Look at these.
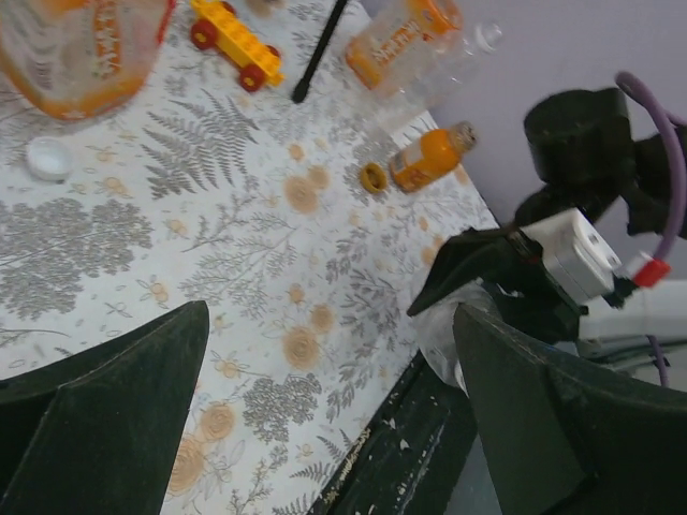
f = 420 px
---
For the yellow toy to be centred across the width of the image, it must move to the right.
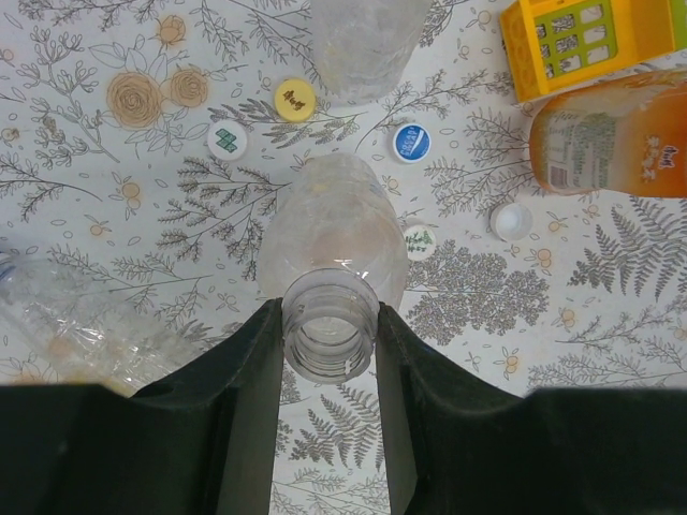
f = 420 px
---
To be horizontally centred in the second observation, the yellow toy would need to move left.
